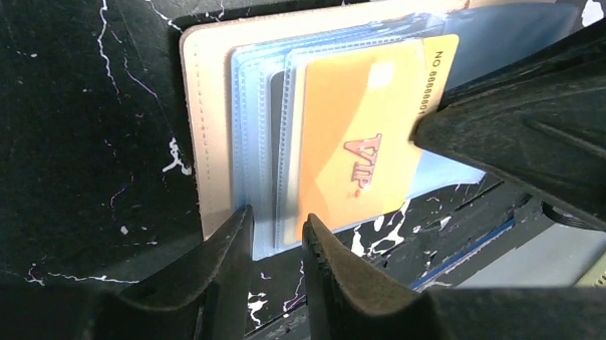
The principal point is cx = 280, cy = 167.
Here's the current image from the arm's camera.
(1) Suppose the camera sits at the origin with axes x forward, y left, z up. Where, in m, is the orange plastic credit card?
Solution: (0.131, -0.028, 0.023)
